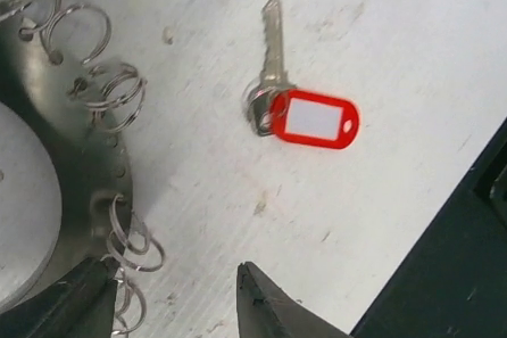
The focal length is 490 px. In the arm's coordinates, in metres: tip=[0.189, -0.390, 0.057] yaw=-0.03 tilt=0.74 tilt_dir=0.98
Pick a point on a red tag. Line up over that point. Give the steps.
Red tag: at (313, 116)
Spot straight below the gripper: (124, 228)
Offset right in the picture ≈ 0.085 m
Offset up in the picture ≈ 0.041 m
Picture right, in the arm's axes = (cos(yaw), sin(yaw)) = (cos(-0.03), sin(-0.03)) = (1.000, -0.030)
Picture up, in the arm's axes = (-sin(yaw), cos(yaw)) = (0.030, 1.000)
Move = offset right × picture right + offset up × picture up = 0.085 × (1.000, -0.030) + 0.041 × (0.030, 1.000) = (0.086, 0.038) m
New position = tip + move = (0.189, -0.390) + (0.086, 0.038) = (0.275, -0.352) m
Length of the move = √(0.086² + 0.038²) = 0.094 m
Lined up before the move (within 0.02 m)? 0.094 ≥ 0.02, so no
